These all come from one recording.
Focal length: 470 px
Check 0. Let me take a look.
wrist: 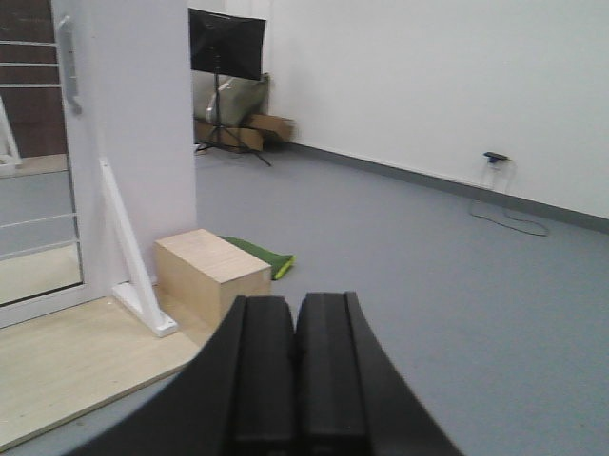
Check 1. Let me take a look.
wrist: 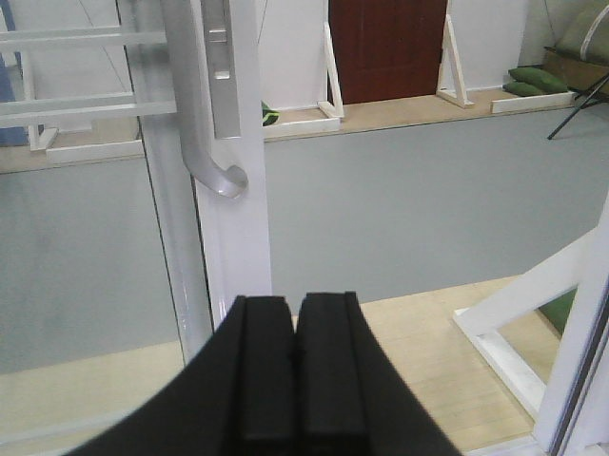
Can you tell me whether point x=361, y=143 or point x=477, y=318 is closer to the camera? Point x=477, y=318
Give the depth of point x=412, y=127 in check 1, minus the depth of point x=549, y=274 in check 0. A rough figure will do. 0.4 metres
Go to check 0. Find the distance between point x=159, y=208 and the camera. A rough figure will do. Roughly 2.0 metres
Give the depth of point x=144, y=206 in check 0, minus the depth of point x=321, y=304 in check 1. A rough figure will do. 1.8 metres
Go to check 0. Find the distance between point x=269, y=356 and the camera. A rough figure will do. Roughly 0.1 metres
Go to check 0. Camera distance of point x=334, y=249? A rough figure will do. Roughly 2.7 metres
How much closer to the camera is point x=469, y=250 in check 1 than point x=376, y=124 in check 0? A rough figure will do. 2.8 metres
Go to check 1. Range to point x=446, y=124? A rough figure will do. Roughly 3.0 metres
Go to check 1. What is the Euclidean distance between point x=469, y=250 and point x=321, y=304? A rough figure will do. Roughly 1.8 metres
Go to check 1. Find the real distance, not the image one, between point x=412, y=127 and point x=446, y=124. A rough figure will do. Roughly 0.2 metres
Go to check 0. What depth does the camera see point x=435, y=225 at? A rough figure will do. Roughly 3.1 metres
